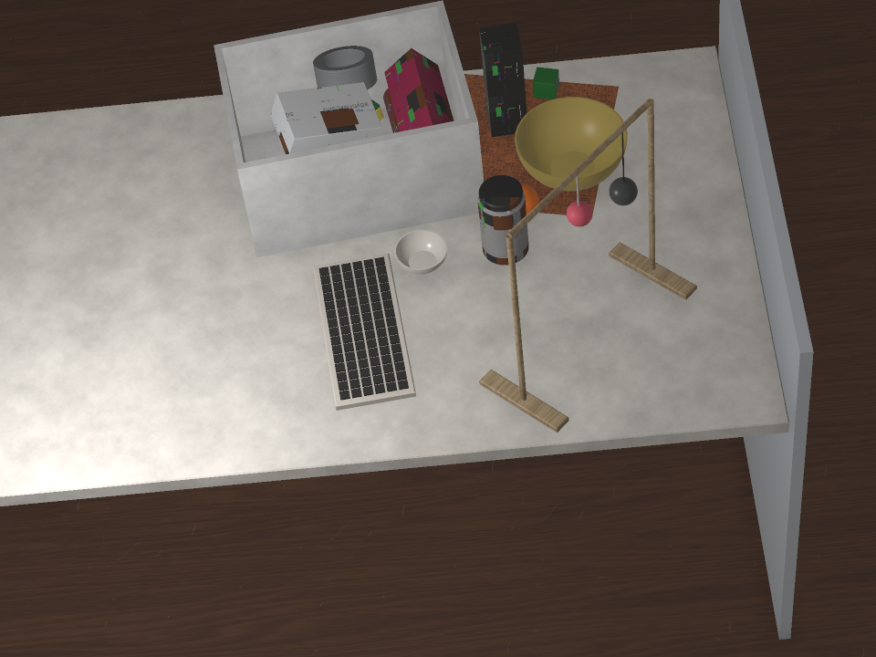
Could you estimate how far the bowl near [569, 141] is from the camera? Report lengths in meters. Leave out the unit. 3.86
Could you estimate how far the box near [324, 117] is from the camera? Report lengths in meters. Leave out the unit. 3.63
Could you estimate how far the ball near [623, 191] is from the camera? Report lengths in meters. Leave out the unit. 3.42
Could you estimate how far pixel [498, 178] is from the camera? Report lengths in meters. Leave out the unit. 3.64
